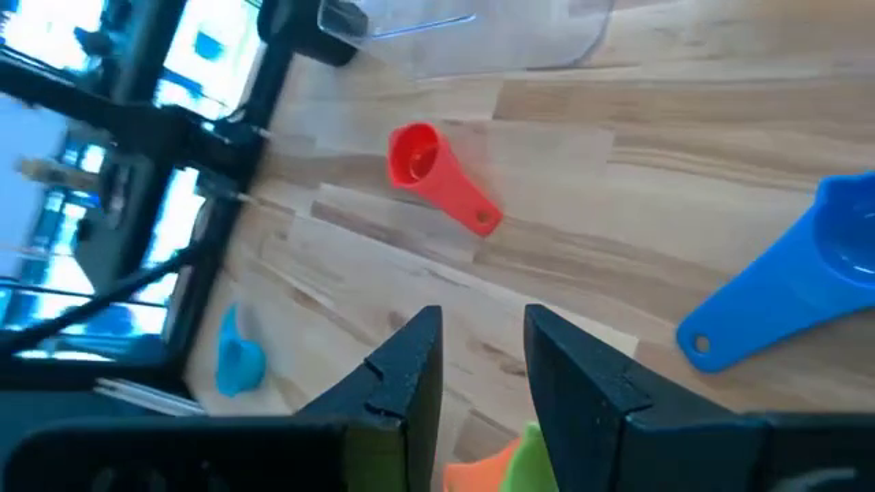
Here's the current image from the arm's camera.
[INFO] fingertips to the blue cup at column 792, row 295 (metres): 0.18
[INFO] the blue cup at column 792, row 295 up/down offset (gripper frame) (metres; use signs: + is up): -0.04
